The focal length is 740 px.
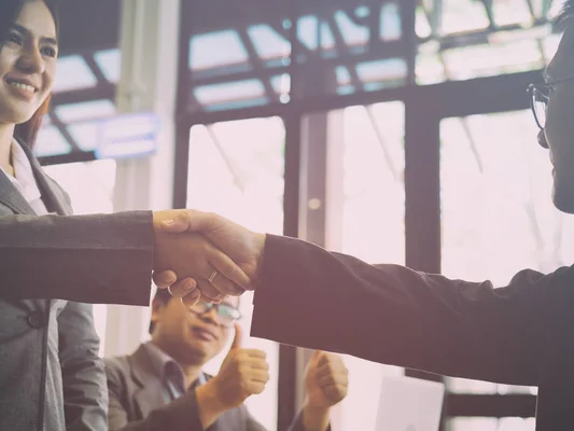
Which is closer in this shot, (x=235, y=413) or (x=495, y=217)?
(x=235, y=413)

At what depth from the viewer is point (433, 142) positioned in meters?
3.63

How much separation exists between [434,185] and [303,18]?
1.28m

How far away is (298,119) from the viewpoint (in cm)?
404

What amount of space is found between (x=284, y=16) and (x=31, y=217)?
10.4ft

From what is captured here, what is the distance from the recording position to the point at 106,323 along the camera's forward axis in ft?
13.1

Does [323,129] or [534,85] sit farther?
[323,129]

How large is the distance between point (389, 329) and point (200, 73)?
3.29m

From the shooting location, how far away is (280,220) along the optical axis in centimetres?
395

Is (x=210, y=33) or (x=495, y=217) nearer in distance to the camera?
(x=495, y=217)

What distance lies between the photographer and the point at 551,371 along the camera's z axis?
1113 millimetres

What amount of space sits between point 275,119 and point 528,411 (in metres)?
2.00

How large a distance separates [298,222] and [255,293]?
101 inches

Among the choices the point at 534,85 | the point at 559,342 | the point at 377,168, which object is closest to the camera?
the point at 559,342

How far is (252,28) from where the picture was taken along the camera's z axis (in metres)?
4.28

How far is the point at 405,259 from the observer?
3.54 meters

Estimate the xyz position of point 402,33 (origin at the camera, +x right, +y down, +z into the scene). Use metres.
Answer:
(0.60, -0.95, 3.88)

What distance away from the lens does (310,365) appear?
2.19m

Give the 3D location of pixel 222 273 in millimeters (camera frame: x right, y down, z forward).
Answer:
(-136, 122, 1555)

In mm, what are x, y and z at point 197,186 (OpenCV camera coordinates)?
(-518, -166, 4273)

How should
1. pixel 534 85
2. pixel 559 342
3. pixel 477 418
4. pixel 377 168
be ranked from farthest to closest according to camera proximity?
pixel 377 168 > pixel 477 418 > pixel 534 85 > pixel 559 342

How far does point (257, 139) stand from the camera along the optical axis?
13.7 ft

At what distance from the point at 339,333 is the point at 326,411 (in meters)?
0.90
